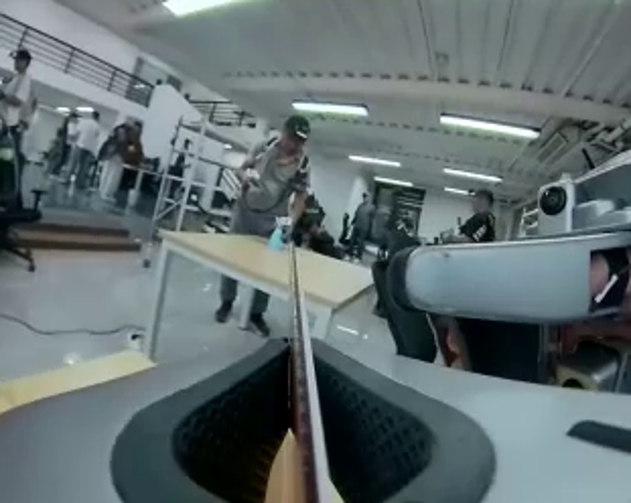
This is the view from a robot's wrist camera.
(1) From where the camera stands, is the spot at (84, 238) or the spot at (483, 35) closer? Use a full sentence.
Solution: Comparing the spot at (84, 238) with the spot at (483, 35), the nearer to the camera is the spot at (483, 35).
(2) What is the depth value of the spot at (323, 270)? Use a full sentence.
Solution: The camera sees the spot at (323, 270) at a depth of 1.62 m.
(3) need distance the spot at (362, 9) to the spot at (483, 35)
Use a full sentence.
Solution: The distance from the spot at (362, 9) to the spot at (483, 35) is 1.11 m.
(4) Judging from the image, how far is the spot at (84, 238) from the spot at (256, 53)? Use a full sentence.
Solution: A string stretched from the spot at (84, 238) to the spot at (256, 53) would measure 3.06 m.
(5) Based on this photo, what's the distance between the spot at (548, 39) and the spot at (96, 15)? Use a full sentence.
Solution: The segment joining the spot at (548, 39) and the spot at (96, 15) has a length of 4.59 m.
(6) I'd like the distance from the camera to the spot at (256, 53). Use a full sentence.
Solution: From the lens, the spot at (256, 53) is about 3.34 m away.
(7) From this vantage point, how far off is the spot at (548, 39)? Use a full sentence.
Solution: Measured from the camera, the spot at (548, 39) is 1.86 m away.
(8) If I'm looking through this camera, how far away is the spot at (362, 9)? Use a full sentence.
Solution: Measured from the camera, the spot at (362, 9) is 2.14 m away.
